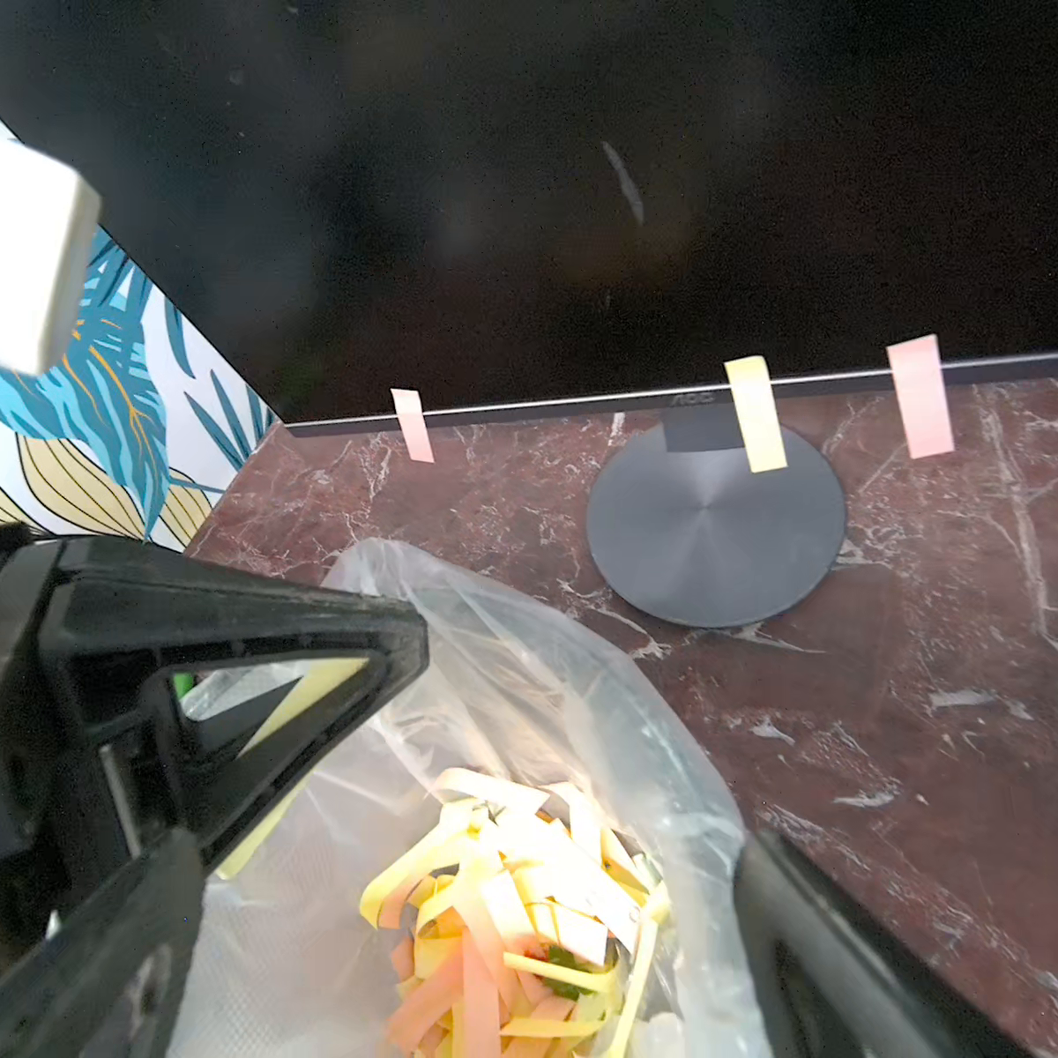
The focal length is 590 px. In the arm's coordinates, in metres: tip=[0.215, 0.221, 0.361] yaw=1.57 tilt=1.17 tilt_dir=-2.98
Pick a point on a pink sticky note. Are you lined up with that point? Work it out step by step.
Pink sticky note: pixel (917, 372)
Spot straight below the gripper: (653, 975)
Offset right in the image ~ 0.182 m
Offset up in the image ~ 0.224 m
Image right, in the arm's axes = (cos(yaw), sin(yaw)) = (cos(1.57), sin(1.57)) = (0.001, 1.000)
Image up, in the arm's axes = (-sin(yaw), cos(yaw)) = (-1.000, 0.001)
Move = offset right * image right + offset up * image up = 0.182 * (0.001, 1.000) + 0.224 * (-1.000, 0.001) = (-0.224, 0.182) m
New position = tip + move = (0.215, 0.221) + (-0.224, 0.182) = (-0.009, 0.403) m
Length of the move = sqrt((-0.224)**2 + 0.182**2) = 0.289 m
Lined up (within 0.02 m)? 0.289 >= 0.02, so no
